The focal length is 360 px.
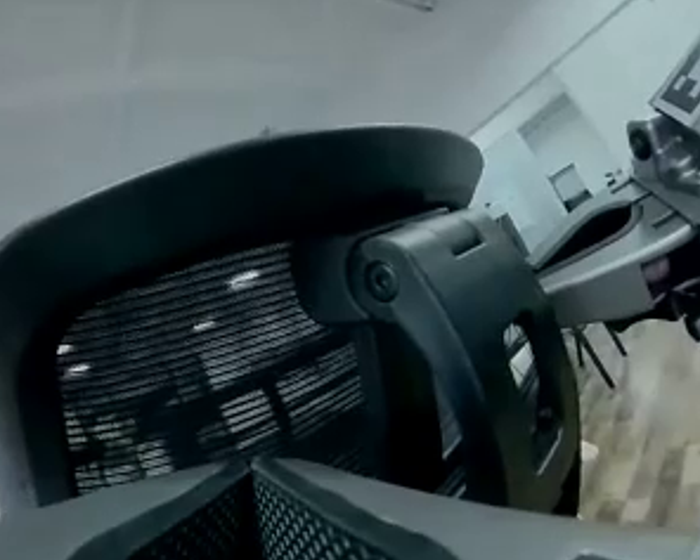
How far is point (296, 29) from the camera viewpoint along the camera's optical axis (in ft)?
8.845

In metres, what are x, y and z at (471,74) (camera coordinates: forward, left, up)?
(3.118, -1.205, 1.880)

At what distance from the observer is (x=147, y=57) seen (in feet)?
7.043

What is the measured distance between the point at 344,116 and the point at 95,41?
297.6 centimetres

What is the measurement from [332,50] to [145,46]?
5.923 ft

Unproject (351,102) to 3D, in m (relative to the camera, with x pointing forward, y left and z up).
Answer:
(4.080, -0.084, 2.121)

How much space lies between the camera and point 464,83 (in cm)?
319.4

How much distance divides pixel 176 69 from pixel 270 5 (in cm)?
92.1

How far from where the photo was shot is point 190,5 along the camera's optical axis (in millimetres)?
1962

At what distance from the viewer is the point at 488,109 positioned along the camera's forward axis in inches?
124.14

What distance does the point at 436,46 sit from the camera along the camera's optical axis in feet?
10.521

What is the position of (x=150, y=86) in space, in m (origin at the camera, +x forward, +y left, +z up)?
(2.396, 1.564, 1.642)

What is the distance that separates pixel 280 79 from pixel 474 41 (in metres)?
1.855

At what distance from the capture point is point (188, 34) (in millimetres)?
2174

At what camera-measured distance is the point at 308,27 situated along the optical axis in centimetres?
273.7

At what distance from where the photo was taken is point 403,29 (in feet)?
10.944
